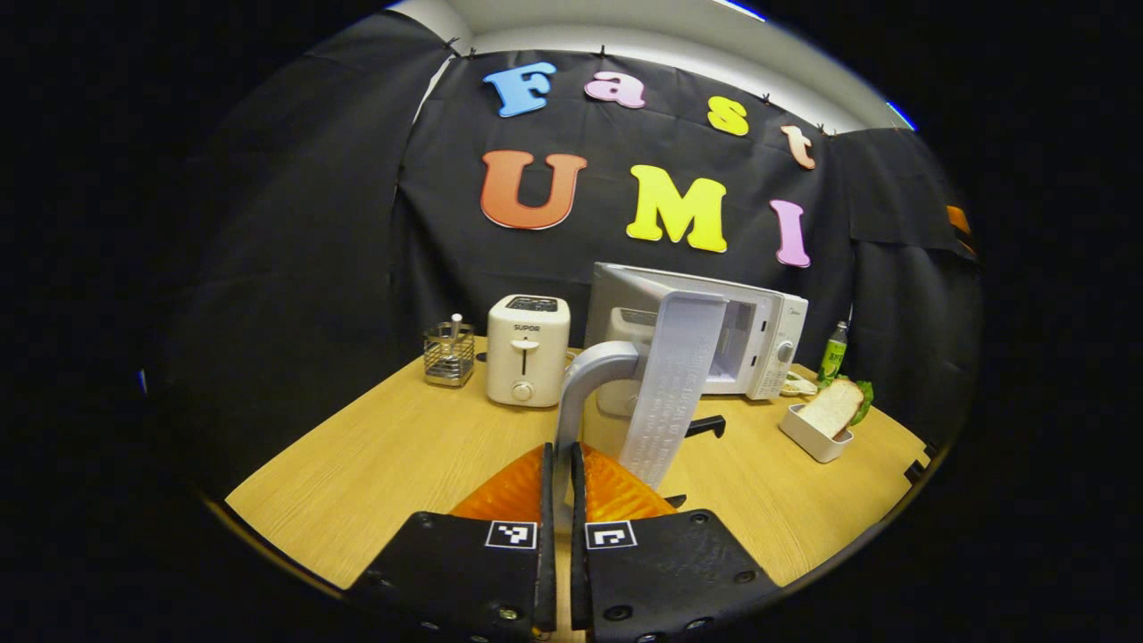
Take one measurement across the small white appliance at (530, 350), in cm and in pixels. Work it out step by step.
Physical span ≈ 11.2 cm
Edge pixels: (487, 349), (566, 352)
Span in pixels = √((566 − 487)² + (352 − 349)²) = 79 px
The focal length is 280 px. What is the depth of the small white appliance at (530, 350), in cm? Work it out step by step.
Distance from the camera = focal length × physical span ÷ span in pixels = 280 × 11.2 ÷ 79 = 39.7 cm
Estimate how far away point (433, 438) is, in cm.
29.6
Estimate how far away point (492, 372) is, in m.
0.396
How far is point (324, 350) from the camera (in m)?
0.531
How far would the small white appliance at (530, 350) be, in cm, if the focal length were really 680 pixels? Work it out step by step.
Distance from the camera = focal length × physical span ÷ span in pixels = 680 × 11.2 ÷ 79 = 96.4 cm
